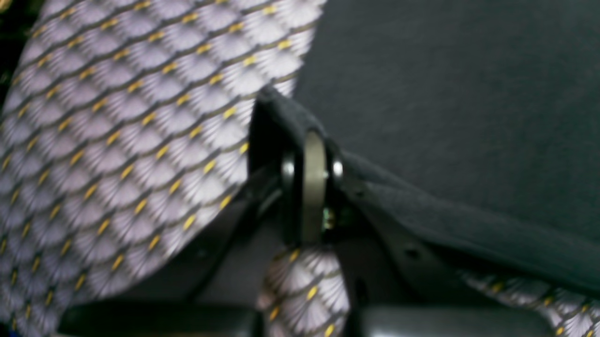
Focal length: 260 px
Q1. distance camera the spot at pixel (402, 58)
Answer in centimetres. Answer in JSON.
A1. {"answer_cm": 18.2}

Q2. In this picture, how far from the camera is the spot at pixel (195, 26) (centimetres)? Answer in JSON.
A2. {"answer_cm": 19.2}

Q3. I'm wondering how far the spot at pixel (524, 48) is from the spot at pixel (61, 151). Answer in centimetres. Answer in JSON.
A3. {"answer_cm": 34.8}

Q4. How far away does the spot at pixel (167, 47) sit from the point where this was shot (centimetres)? Answer in JSON.
A4. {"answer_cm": 19.2}

Q5. what depth is the spot at pixel (524, 48) at
Answer in centimetres. Answer in JSON.
A5. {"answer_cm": 17.9}

Q6. For this image, is the spot at pixel (176, 66) less than 8 centimeters away from the camera? Answer in JSON.
A6. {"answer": false}

Q7. Say the depth of the spot at pixel (147, 68). Answer in centimetres. Answer in JSON.
A7. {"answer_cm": 19.1}

Q8. Check whether the distance from the camera to the spot at pixel (61, 151) is below 11 centimeters. Answer in JSON.
A8. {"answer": false}

